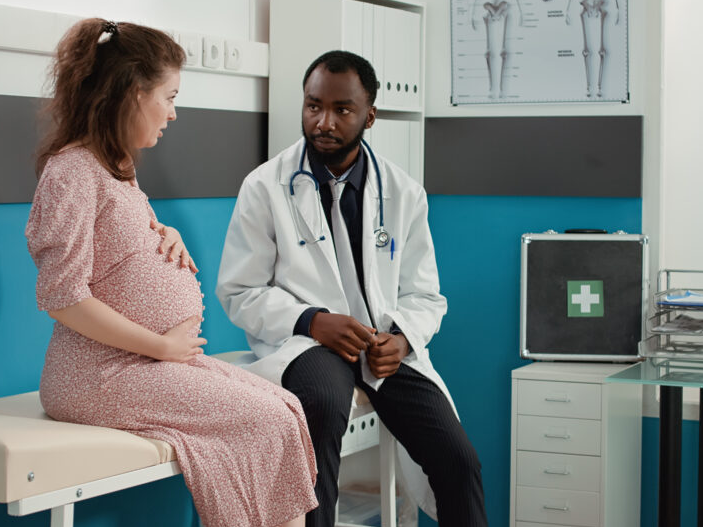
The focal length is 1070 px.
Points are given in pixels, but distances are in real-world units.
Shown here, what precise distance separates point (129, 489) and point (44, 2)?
47.0 inches

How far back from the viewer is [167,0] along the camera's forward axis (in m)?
2.78

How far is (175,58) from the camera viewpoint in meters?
2.14

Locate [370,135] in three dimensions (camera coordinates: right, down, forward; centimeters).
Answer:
(5, -37, 311)

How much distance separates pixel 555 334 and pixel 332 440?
1141 mm

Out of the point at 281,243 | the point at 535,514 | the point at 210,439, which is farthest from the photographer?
the point at 535,514

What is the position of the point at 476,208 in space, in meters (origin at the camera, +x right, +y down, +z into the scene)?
(0.40, -0.18, 3.46)

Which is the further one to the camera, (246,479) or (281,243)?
(281,243)

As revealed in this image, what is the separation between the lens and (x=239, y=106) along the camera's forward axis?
3061 millimetres

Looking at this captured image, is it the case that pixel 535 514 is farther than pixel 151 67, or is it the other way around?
pixel 535 514

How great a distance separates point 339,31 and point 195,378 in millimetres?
1354

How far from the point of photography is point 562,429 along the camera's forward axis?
307cm

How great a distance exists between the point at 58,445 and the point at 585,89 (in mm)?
2157

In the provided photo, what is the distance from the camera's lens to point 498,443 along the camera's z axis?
3.49 meters

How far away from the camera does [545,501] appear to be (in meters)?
3.08

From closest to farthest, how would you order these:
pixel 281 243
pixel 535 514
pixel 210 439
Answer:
1. pixel 210 439
2. pixel 281 243
3. pixel 535 514

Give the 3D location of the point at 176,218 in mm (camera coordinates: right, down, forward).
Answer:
(-467, -120, 2830)

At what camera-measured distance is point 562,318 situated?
10.7 ft

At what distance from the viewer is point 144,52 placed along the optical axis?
210 cm

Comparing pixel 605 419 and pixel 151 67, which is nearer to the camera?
pixel 151 67

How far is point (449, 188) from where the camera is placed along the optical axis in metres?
3.48

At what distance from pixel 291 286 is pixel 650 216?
1284mm

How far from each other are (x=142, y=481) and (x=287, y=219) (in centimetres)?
88
